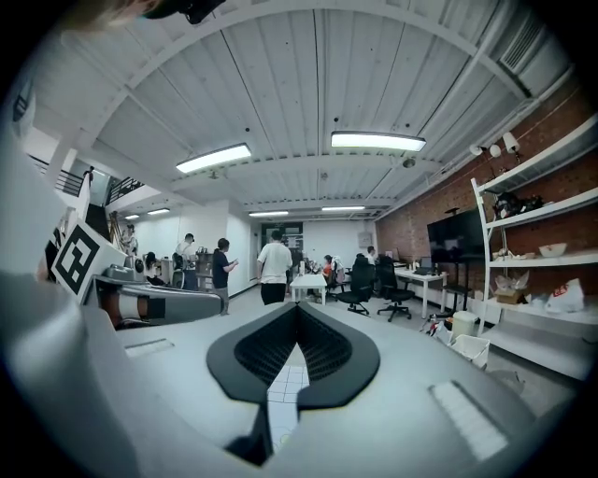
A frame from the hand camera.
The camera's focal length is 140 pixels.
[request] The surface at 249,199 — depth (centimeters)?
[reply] 388.6
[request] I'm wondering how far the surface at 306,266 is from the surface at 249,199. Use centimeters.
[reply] 249.0
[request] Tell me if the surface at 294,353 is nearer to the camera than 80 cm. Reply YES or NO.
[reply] NO
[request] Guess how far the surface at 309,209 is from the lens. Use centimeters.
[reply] 443.8
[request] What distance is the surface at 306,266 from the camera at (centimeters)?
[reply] 325.4
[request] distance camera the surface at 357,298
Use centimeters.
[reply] 212.7
